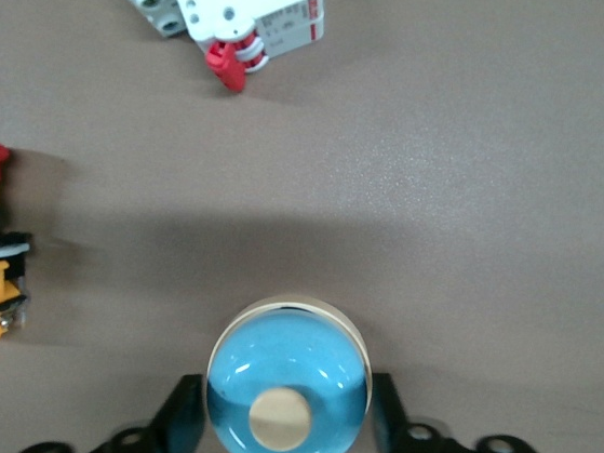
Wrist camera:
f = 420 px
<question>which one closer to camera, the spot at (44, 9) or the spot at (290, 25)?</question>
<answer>the spot at (290, 25)</answer>
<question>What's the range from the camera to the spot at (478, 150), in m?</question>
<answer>0.162 m</answer>
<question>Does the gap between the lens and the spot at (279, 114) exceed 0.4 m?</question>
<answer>no</answer>
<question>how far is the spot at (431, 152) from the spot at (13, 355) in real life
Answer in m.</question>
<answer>0.191 m</answer>
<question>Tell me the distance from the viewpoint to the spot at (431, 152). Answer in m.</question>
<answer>0.163 m</answer>
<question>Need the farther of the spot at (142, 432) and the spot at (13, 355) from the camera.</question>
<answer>the spot at (13, 355)</answer>
